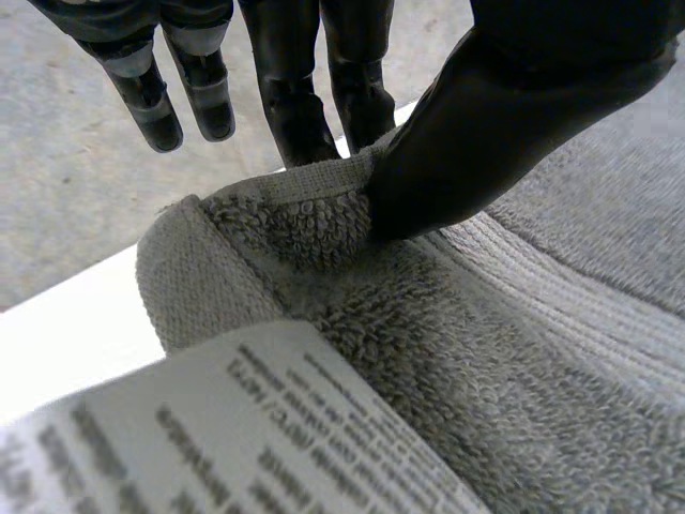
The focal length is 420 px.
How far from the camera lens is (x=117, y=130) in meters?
0.49

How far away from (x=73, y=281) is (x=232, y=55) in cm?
34.7

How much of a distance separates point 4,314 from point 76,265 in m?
0.09

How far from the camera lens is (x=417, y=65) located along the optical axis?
73.8 cm

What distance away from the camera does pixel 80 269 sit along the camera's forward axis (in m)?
0.50

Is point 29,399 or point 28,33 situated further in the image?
point 28,33

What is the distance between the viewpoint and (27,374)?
1.121 feet

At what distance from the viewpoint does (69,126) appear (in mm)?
466

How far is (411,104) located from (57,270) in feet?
1.93

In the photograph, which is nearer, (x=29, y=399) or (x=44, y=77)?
(x=29, y=399)

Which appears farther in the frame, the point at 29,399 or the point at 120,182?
the point at 120,182

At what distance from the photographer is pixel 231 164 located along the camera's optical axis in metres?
0.58

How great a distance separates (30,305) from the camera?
1.507ft

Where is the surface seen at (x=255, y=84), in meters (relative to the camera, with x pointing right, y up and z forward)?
(-0.122, 0.244, 0.579)

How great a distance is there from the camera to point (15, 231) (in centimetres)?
45.8

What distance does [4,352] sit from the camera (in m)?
0.38

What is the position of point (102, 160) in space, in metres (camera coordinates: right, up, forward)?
(-0.285, 0.119, 0.492)

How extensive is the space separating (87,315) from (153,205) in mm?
184

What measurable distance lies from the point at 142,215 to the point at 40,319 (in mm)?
168

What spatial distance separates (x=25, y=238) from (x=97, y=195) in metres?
0.09

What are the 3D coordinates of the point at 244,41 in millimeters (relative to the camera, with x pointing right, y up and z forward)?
(-132, 294, 558)
